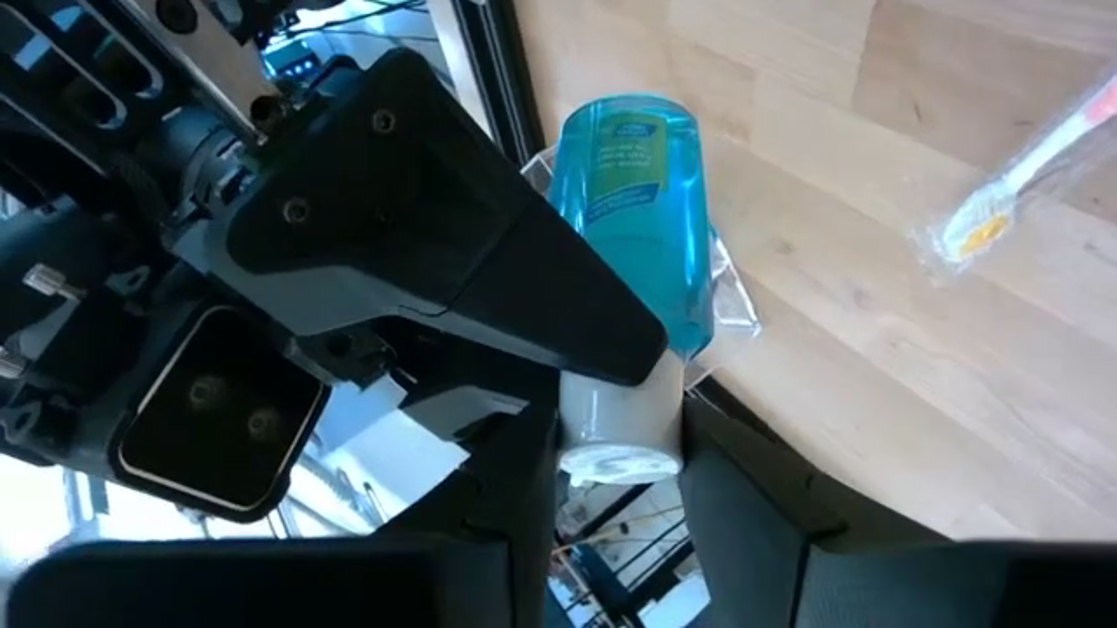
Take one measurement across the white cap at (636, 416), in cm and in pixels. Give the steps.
Real span: about 2.1 cm
Opposite edges: (561, 416), (679, 416)
Apparent span = 679 - 561 = 118 px
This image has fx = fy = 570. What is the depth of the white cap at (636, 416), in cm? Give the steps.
Depth = focal length * real span / apparent span = 570 * 2.1 / 118 = 10.1 cm
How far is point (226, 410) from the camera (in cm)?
14.0
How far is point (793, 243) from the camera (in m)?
0.32
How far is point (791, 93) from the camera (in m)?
0.26
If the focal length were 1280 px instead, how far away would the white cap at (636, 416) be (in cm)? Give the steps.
Depth = focal length * real span / apparent span = 1280 * 2.1 / 118 = 22.8 cm
